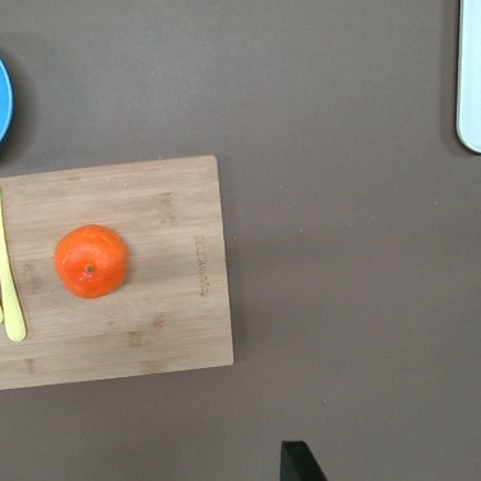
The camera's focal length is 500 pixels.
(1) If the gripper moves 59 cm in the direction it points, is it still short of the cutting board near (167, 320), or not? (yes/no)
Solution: No.
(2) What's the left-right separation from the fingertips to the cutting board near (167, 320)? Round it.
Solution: Right: 1 cm.
